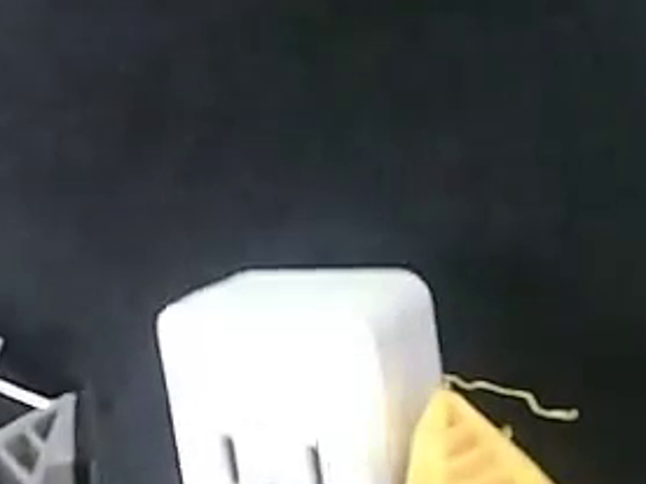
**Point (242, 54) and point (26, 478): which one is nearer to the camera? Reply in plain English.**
Point (26, 478) is closest.

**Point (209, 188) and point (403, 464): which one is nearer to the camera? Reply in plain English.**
Point (403, 464) is closest.

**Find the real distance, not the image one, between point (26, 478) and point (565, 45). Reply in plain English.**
Around 96 mm.

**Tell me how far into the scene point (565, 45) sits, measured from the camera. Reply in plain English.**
About 157 mm from the camera.

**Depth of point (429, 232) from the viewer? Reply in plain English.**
Around 156 mm.

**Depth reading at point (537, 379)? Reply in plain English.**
Point (537, 379) sits about 154 mm away.

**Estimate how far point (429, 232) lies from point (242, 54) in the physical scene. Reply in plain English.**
Roughly 38 mm.

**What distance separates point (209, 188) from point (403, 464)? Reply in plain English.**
The distance is about 56 mm.

